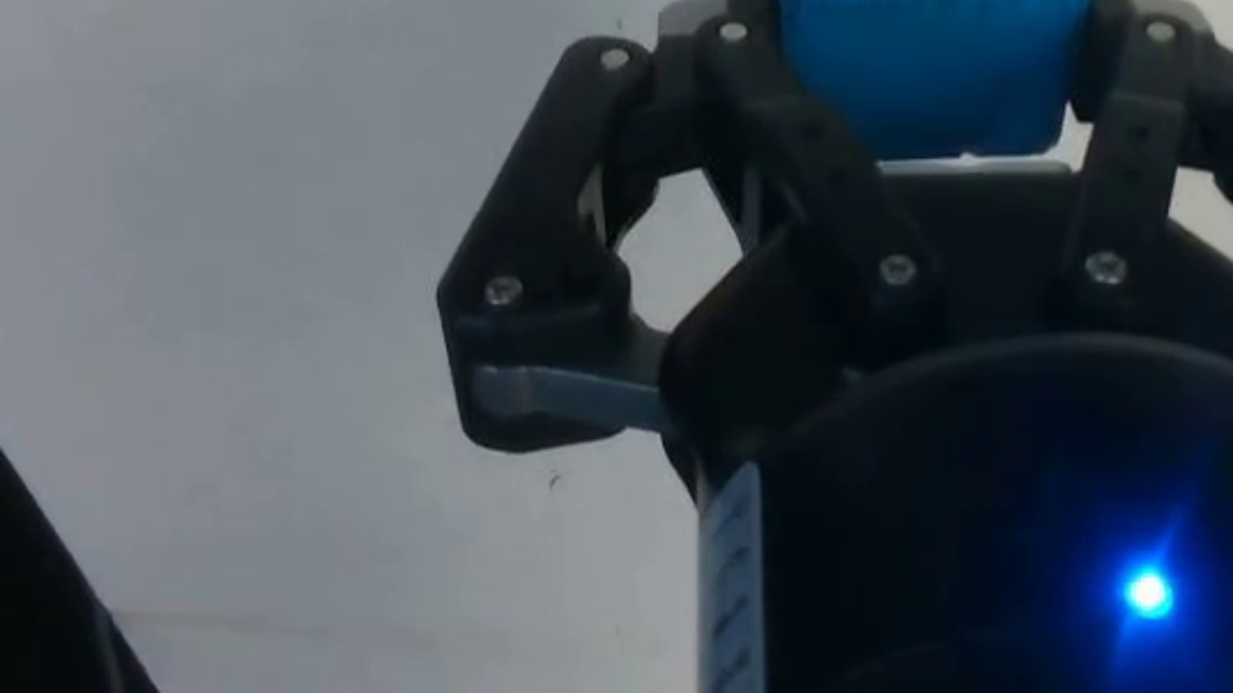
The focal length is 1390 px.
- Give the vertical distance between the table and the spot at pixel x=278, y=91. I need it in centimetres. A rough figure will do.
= 0
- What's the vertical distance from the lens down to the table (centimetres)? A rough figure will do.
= 42
